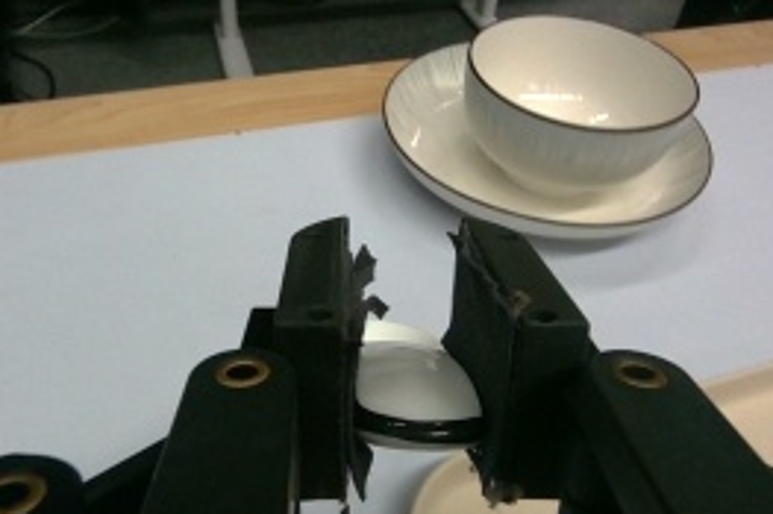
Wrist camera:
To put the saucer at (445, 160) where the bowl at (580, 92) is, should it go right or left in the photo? Right
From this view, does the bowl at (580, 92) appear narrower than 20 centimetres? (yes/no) Yes
